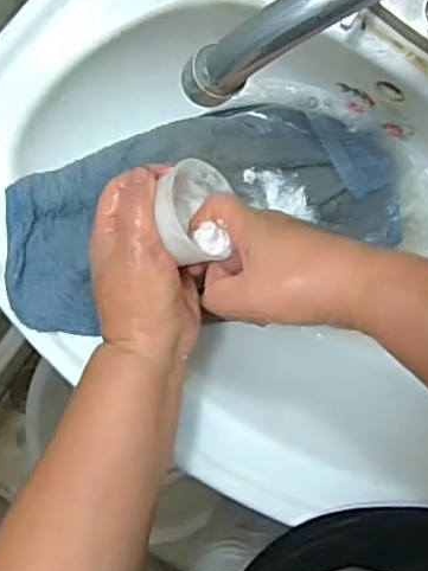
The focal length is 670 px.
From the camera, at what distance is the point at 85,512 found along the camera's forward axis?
35.0 centimetres

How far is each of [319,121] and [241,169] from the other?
0.073 meters

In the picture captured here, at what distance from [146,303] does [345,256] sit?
11.3 cm

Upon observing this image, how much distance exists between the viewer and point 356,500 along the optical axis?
0.469 metres

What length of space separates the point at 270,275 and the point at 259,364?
159 millimetres

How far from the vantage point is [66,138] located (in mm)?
493

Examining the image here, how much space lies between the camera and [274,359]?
20.25 inches

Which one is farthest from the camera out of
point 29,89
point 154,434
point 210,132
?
point 210,132

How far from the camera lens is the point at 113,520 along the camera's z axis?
1.161ft

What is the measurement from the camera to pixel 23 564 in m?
0.339

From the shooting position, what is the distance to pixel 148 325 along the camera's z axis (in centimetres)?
38.6

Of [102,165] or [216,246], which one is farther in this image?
[102,165]

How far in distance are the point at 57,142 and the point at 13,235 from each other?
7.7 cm

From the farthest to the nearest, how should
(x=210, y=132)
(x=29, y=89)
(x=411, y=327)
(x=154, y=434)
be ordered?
(x=210, y=132)
(x=29, y=89)
(x=154, y=434)
(x=411, y=327)

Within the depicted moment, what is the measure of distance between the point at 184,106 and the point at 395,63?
0.172 meters

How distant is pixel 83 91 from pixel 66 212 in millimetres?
88

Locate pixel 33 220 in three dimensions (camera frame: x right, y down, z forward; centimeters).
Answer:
(-12.2, -4.6, 46.7)

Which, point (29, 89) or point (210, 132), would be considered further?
point (210, 132)

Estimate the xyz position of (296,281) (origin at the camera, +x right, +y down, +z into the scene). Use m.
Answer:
(0.045, -0.004, 0.361)

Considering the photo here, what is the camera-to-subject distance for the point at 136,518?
36.6cm

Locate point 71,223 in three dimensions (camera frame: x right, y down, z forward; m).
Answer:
(-0.100, -0.046, 0.486)

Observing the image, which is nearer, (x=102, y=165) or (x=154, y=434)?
(x=154, y=434)

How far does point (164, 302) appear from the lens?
389 millimetres
